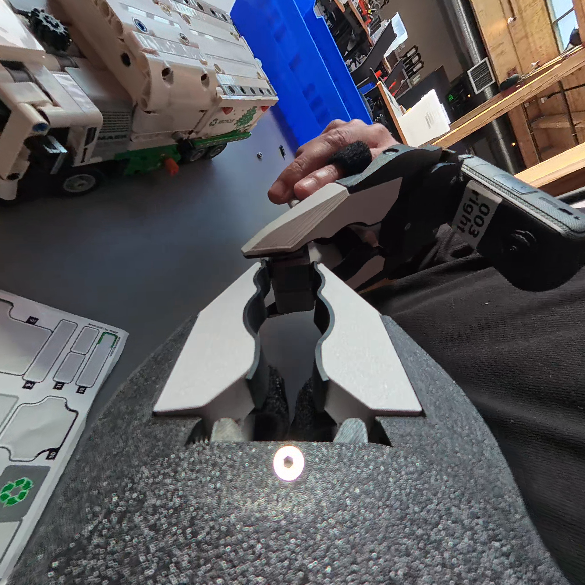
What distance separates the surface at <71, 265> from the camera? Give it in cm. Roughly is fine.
15
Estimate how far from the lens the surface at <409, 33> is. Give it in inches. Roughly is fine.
186
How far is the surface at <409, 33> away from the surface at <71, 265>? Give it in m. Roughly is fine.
7.15
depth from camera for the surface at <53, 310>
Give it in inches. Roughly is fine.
6
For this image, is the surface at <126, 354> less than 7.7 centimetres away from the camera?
nope
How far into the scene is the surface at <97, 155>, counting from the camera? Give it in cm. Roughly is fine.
14
